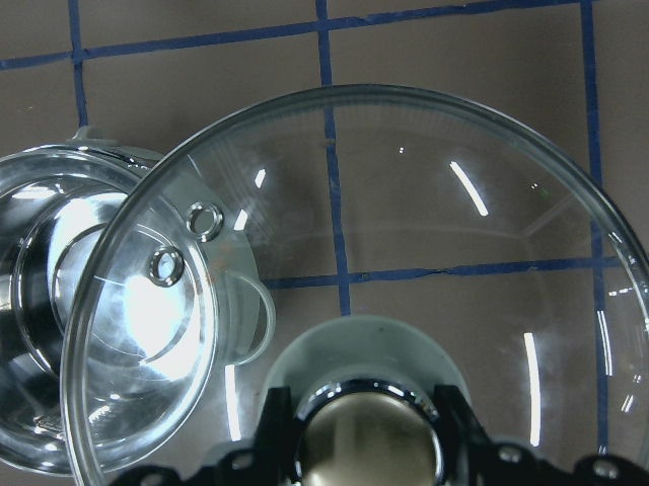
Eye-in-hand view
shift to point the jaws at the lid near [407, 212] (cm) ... 6 to the right; 6 up
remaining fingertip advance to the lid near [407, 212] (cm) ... 29
